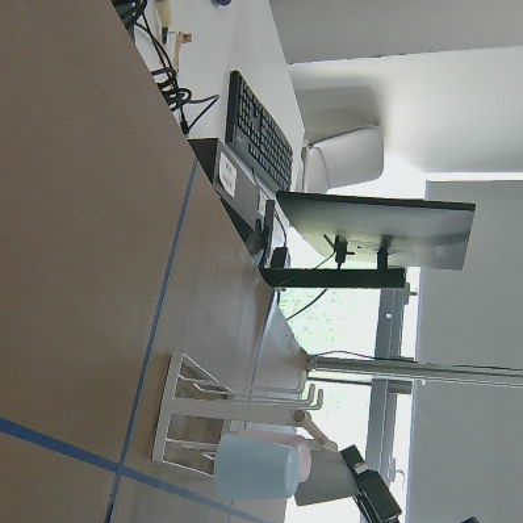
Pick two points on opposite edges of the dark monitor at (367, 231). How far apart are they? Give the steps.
Physical size ≈ 31.7 cm
Endpoints: (293, 227), (468, 238)
Apparent size = √((468 − 293)² + (238 − 227)²) = 175 px
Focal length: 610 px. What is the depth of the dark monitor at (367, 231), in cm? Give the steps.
Distance from the camera = focal length × physical size / apparent size = 610 × 31.7 / 175 = 110.5 cm
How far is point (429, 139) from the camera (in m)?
2.566
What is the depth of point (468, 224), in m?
1.001
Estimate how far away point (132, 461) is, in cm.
66.5
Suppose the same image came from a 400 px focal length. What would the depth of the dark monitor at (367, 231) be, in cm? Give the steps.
Distance from the camera = focal length × physical size / apparent size = 400 × 31.7 / 175 = 72.5 cm
